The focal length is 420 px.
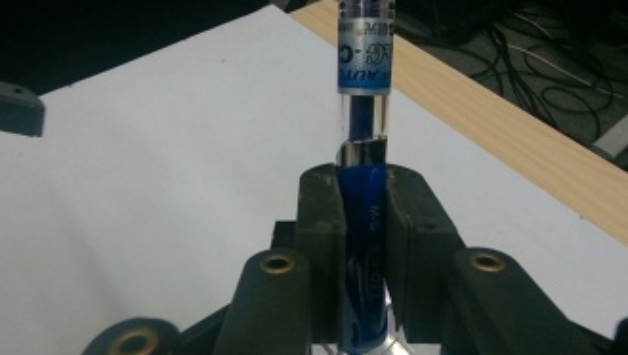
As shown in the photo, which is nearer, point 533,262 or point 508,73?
point 533,262

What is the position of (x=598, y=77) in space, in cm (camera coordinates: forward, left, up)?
(142.9, -100.1, 35.3)

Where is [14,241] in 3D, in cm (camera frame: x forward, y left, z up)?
(29.1, 21.0, -4.5)

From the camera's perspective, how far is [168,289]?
271 millimetres

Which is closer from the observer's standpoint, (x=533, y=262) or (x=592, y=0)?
(x=533, y=262)

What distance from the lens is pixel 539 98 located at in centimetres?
136.0

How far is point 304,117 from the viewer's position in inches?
14.74

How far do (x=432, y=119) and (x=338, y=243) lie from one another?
32.2cm

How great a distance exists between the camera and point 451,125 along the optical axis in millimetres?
394

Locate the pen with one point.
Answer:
(367,62)

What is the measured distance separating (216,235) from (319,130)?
13.0 centimetres

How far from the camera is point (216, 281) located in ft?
0.902

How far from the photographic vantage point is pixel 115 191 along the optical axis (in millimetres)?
319

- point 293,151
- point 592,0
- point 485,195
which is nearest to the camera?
point 485,195

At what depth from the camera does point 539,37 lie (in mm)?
1579

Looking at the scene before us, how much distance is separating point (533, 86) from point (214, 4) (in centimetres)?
123.9

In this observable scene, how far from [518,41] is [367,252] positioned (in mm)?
1740

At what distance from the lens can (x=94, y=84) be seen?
39.8cm
